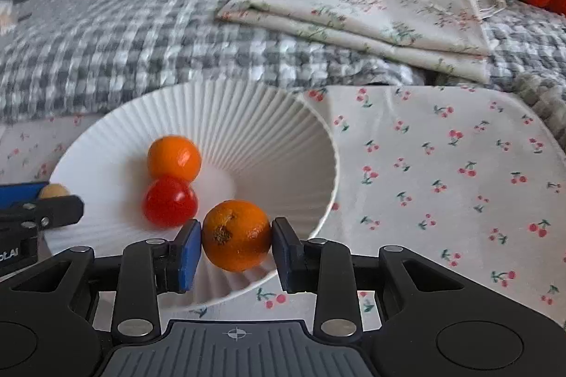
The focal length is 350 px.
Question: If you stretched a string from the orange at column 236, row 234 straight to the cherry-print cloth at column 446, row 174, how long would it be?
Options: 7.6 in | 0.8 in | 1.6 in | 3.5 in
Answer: 7.6 in

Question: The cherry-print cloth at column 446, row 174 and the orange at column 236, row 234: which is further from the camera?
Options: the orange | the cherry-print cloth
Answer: the cherry-print cloth

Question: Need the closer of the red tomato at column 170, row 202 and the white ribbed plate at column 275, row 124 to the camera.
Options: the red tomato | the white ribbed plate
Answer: the red tomato

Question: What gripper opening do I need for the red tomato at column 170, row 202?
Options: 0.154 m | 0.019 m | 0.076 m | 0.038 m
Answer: 0.038 m

